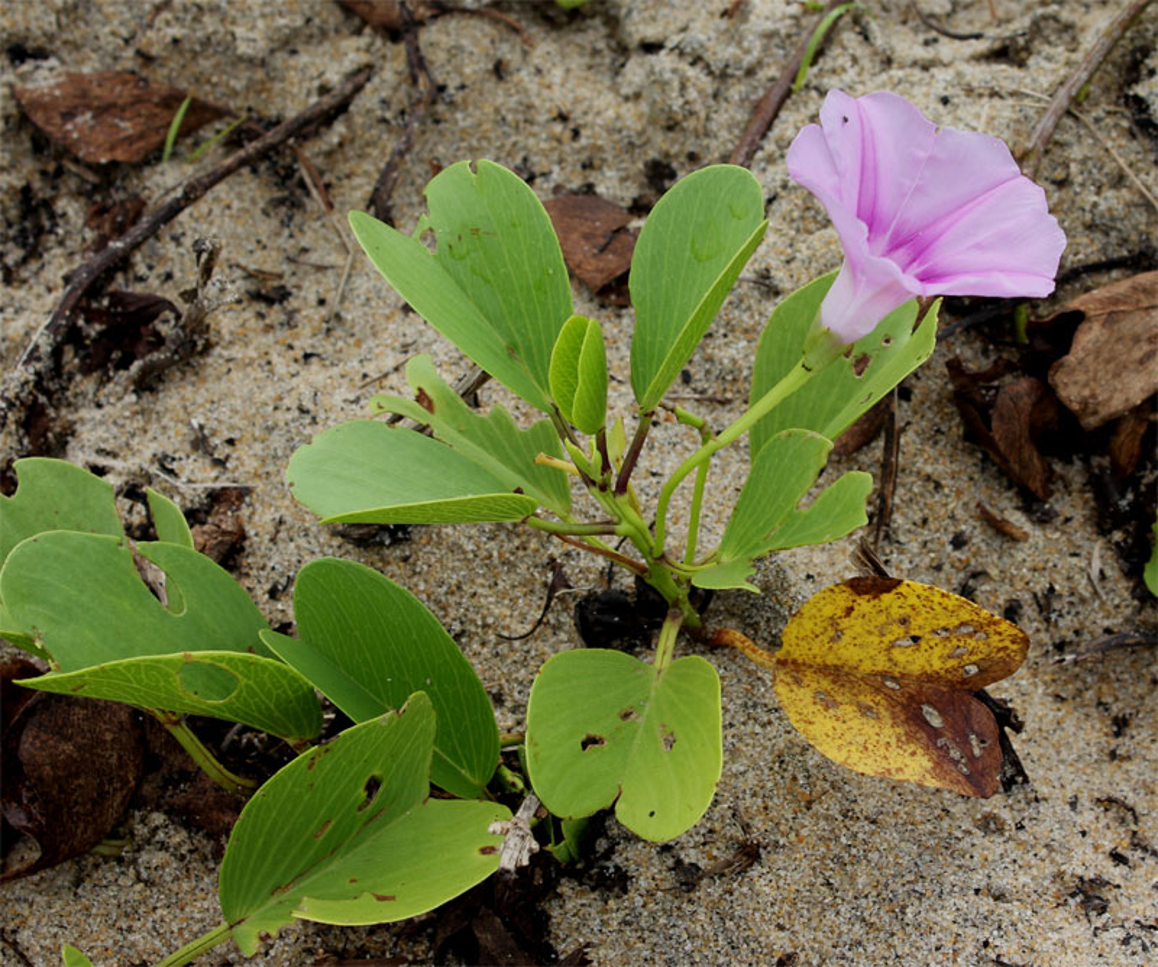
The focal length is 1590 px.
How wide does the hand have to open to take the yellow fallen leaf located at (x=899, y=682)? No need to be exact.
I'd say 43mm.
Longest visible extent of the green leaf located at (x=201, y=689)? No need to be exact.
Roughly 53mm.
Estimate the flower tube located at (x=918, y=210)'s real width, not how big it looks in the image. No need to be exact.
About 50mm, judging by the image.
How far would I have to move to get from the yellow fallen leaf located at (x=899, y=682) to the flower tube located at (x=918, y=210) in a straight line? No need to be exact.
~88mm
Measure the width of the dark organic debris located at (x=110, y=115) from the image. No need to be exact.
I'd put it at 23mm.
